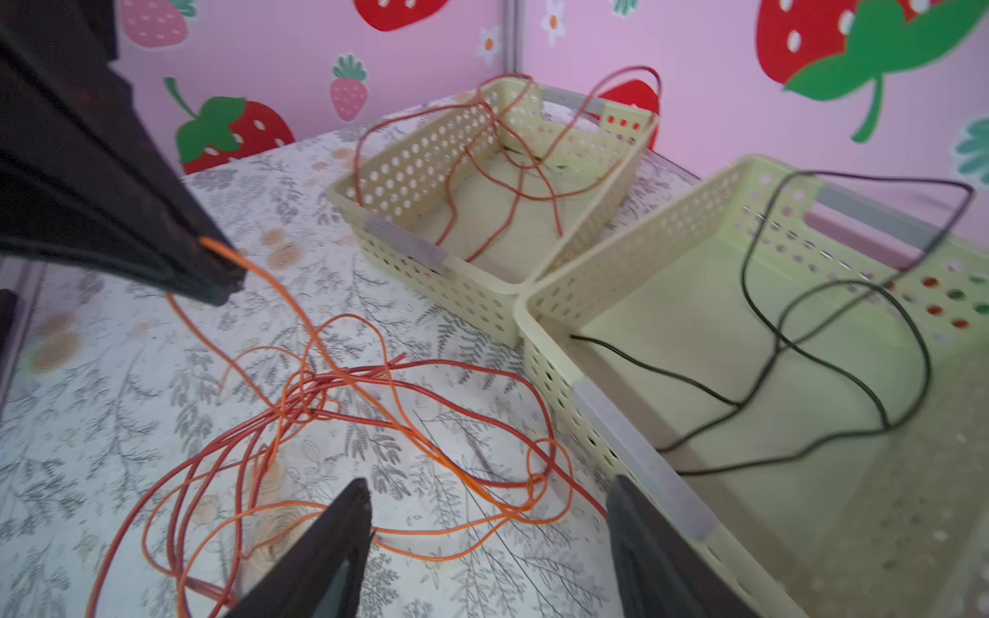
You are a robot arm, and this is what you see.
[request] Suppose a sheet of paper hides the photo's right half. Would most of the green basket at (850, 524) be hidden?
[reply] Yes.
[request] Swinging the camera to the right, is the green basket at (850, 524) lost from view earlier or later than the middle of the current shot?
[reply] Later.
